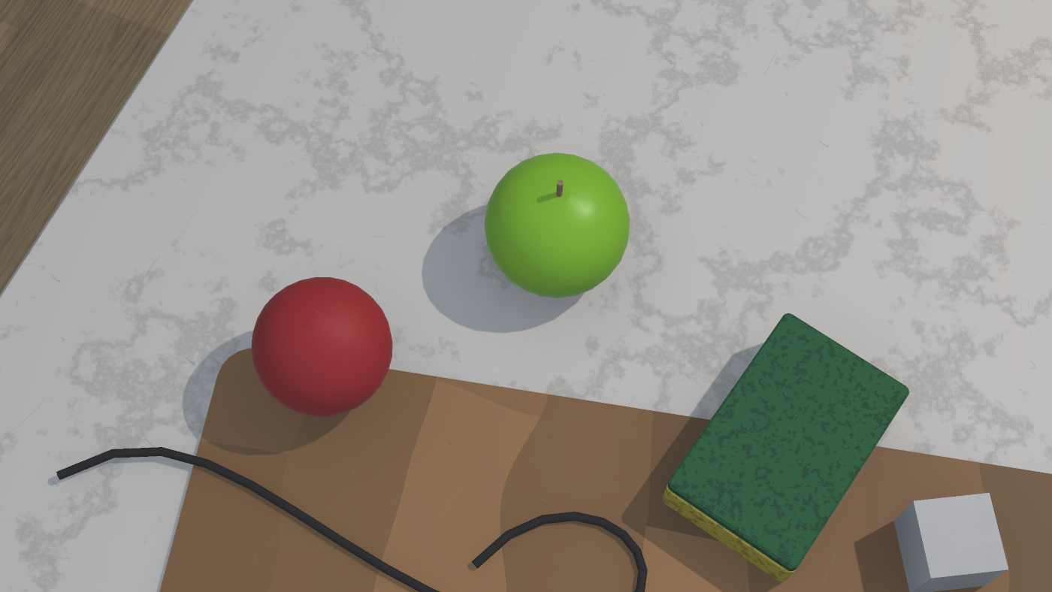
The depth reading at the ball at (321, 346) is 54.0 cm.
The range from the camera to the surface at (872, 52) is 66.4 cm.
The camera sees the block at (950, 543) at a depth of 53.7 cm.
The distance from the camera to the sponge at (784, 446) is 55.5 cm.
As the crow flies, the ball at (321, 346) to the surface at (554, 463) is 11.0 cm.
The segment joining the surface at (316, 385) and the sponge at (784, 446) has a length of 18.6 cm.
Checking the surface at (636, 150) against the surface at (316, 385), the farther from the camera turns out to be the surface at (636, 150).
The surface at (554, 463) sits 57.9 cm from the camera.
